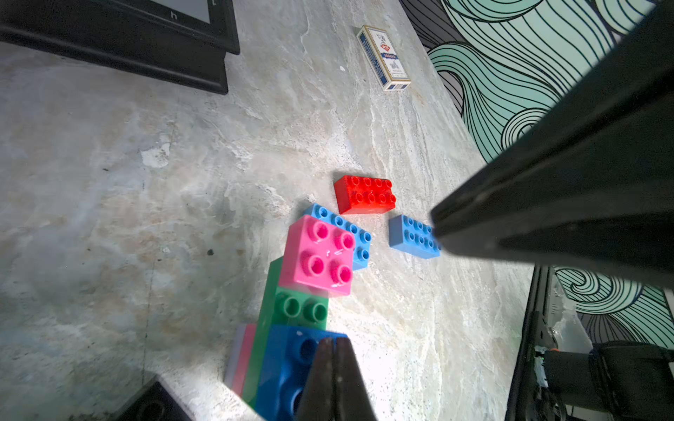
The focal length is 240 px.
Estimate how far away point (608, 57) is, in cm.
4.6
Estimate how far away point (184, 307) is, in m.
0.141
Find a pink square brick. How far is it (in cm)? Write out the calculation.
Position in the image: (317, 269)
Opposite edges: (285, 250), (352, 263)
Apparent span = sqrt((352 - 285)^2 + (263 - 250)^2) = 68 px
True span ≈ 3.2 cm
Distance from the camera = focal length * true span / apparent span = 240 * 3.2 / 68 = 11.3 cm
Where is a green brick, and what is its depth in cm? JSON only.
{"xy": [291, 307], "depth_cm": 10.5}
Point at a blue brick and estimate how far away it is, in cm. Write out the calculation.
Position in the image: (410, 235)
Opposite edges: (409, 253), (419, 221)
Apparent span = sqrt((419 - 409)^2 + (253 - 221)^2) = 34 px
True span ≈ 3.5 cm
Distance from the camera = focal length * true span / apparent span = 240 * 3.5 / 34 = 24.7 cm
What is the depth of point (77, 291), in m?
0.119
